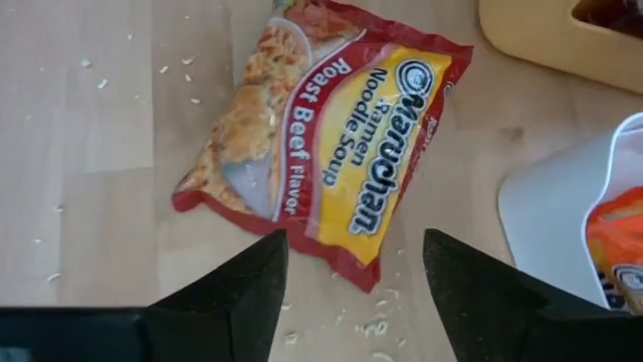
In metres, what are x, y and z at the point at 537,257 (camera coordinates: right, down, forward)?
(0.119, 0.041, 0.180)

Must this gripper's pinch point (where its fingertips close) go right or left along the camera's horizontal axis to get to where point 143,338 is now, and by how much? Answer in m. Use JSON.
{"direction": "left", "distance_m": 0.031}

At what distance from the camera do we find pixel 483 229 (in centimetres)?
20.7

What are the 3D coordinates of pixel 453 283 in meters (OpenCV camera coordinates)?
(0.034, 0.026, 0.085)

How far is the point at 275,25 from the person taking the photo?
0.582ft

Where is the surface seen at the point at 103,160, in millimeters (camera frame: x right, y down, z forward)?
(-125, -14, 183)

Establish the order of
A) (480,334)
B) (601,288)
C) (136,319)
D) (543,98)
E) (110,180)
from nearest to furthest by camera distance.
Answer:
(136,319) < (480,334) < (601,288) < (110,180) < (543,98)

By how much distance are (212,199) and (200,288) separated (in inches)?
4.58

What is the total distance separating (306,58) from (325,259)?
112 mm

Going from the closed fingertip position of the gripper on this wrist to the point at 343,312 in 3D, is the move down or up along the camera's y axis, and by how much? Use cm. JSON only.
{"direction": "down", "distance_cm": 5.5}

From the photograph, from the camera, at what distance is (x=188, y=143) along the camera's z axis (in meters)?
0.191

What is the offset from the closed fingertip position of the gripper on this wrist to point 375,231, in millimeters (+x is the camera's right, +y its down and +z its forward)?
(18, 7, 69)

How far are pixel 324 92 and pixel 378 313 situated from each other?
0.130m

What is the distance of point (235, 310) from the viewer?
0.061m

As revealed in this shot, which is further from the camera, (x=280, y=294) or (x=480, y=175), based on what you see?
(x=480, y=175)

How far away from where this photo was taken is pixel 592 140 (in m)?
0.142

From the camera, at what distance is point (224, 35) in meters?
0.205

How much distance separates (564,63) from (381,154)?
0.153m

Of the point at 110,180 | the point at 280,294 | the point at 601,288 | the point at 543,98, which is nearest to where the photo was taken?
the point at 280,294

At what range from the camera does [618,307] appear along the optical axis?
0.475ft

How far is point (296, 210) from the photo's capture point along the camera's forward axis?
17.3cm

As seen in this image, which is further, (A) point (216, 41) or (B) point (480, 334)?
(A) point (216, 41)

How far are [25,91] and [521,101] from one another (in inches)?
12.34

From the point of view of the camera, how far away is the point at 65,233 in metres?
0.174

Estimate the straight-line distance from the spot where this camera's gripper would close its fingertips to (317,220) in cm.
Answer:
6.7

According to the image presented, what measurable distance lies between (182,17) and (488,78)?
0.208 m

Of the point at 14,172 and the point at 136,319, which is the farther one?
the point at 14,172
